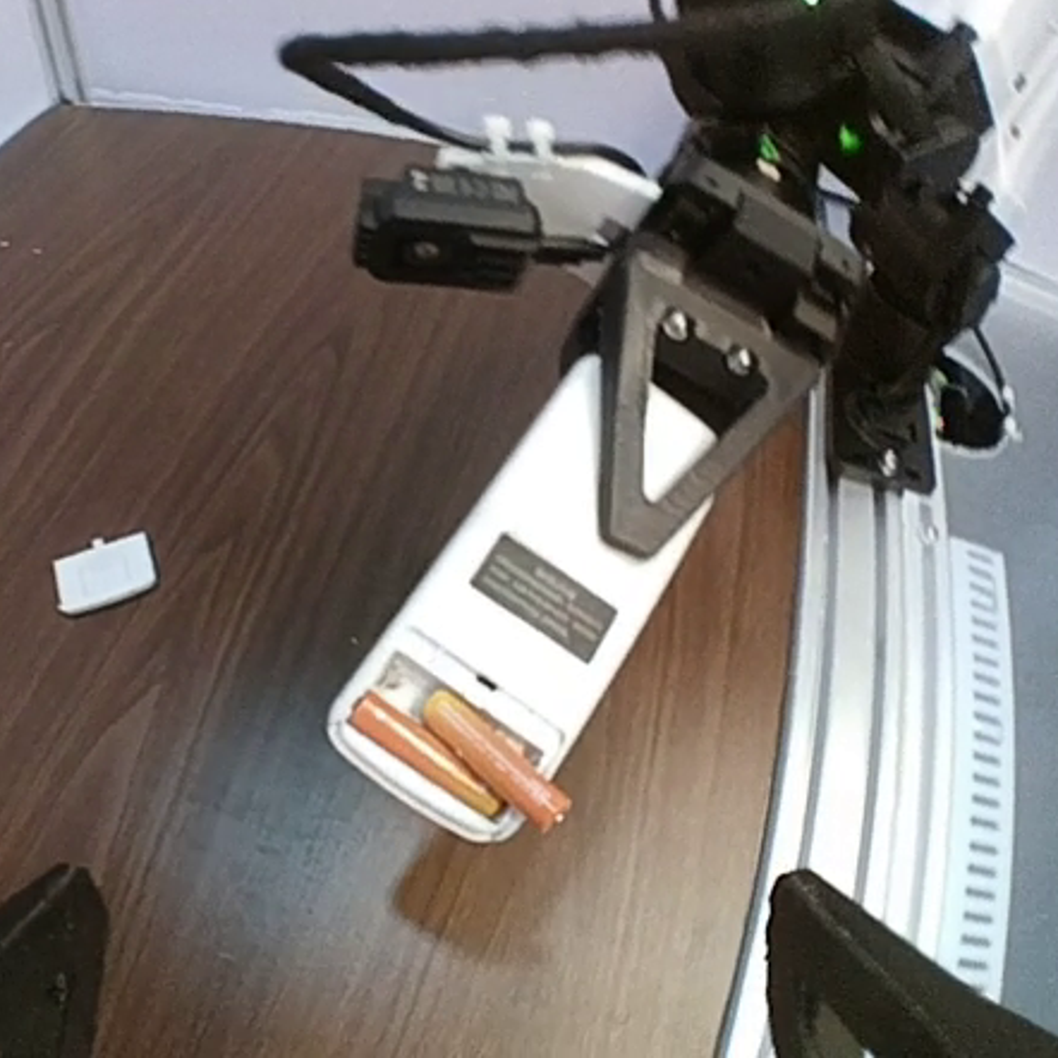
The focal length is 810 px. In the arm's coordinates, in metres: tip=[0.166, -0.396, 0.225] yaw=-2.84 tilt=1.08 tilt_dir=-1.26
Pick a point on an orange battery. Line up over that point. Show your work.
Orange battery: at (448, 716)
Where the gripper would land: (432, 998)
Offset right in the picture ≈ 0.003 m
Offset up in the picture ≈ 0.060 m
Picture right, in the arm's axes = (cos(yaw), sin(yaw)) = (cos(-2.84), sin(-2.84)) = (-0.955, -0.297)
Picture up, in the arm's axes = (-sin(yaw), cos(yaw)) = (0.297, -0.955)
Move = offset right × picture right + offset up × picture up = 0.003 × (-0.955, -0.297) + 0.060 × (0.297, -0.955) = (0.015, -0.058) m
Goal = tip + move = (0.166, -0.396) + (0.015, -0.058) = (0.181, -0.454) m
Distance to move = √(0.015² + (-0.058)²) = 0.060 m
Lined up before moving (within 0.02 m)? 0.060 ≥ 0.02, so no
